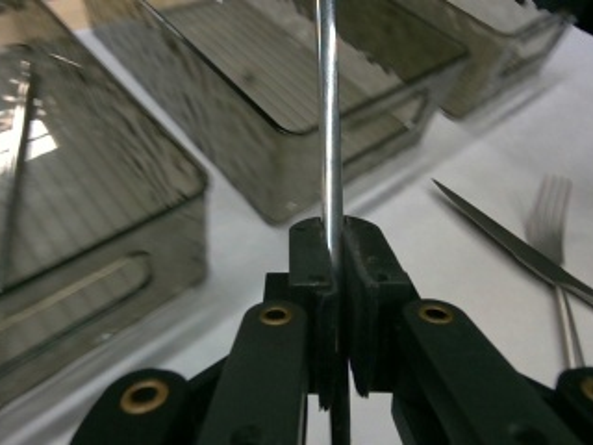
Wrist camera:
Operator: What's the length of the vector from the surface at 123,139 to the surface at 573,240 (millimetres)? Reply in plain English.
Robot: The distance separating the surface at 123,139 and the surface at 573,240 is roughly 298mm.
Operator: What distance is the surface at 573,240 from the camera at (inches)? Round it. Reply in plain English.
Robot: The z-distance from the camera to the surface at 573,240 is 11in.
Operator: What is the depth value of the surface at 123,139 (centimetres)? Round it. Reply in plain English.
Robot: Along the camera's viewing axis, the surface at 123,139 is 23cm out.
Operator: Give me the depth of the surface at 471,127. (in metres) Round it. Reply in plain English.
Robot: The z-distance from the camera to the surface at 471,127 is 0.33m.
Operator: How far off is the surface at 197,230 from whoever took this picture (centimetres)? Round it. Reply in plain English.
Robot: The surface at 197,230 is at a depth of 18cm.
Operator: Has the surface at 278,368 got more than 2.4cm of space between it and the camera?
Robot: Yes.
